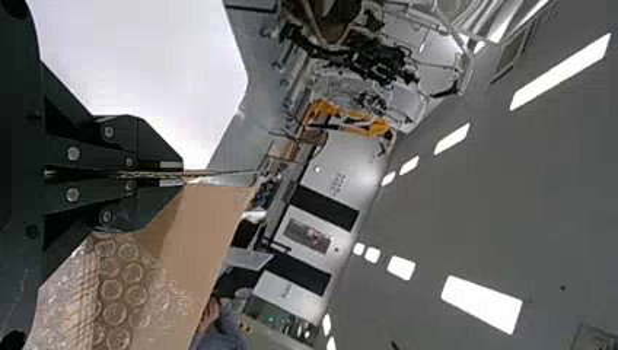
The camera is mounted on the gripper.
the camera and pixel (456, 134) more than 3 m apart?
yes
Locate the ceiling and estimate the distance from the camera (m).
(510, 190), 3.2 m
